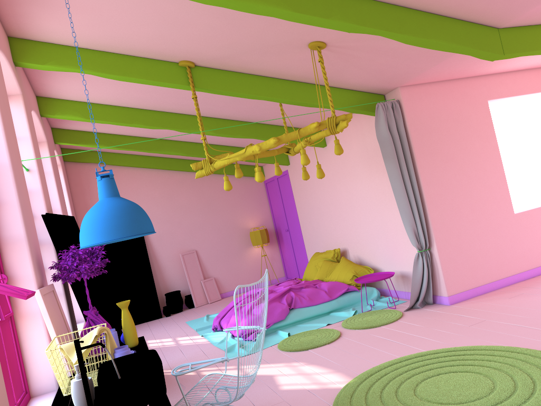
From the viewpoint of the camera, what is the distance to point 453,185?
6.30 metres

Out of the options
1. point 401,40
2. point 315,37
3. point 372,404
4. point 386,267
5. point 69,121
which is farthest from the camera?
point 69,121

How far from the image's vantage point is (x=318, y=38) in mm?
4881

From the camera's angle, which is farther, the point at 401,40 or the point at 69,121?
the point at 69,121

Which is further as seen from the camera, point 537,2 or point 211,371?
point 211,371

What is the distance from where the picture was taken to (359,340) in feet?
17.9

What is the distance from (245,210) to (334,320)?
17.7 feet

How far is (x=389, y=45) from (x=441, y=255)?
279 cm

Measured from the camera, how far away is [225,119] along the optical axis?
780 centimetres

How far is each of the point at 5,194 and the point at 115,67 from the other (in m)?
2.36

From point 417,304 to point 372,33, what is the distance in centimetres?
370

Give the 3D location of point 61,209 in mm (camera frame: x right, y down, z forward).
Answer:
(-3198, 18, 7171)

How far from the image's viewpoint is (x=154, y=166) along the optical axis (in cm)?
1086

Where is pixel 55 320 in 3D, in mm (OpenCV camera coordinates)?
(-1637, 849, 3563)

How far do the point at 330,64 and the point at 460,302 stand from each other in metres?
3.47

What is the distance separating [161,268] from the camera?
10837 millimetres

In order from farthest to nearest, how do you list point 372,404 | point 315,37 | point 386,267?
point 386,267
point 315,37
point 372,404

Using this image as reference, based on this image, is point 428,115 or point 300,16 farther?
point 428,115

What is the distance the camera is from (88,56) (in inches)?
207

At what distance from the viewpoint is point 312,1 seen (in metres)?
3.92

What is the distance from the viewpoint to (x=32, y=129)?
5.46m

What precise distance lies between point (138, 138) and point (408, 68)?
5.50m

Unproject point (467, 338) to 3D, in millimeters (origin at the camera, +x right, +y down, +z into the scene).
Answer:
(1989, 1306, 4723)
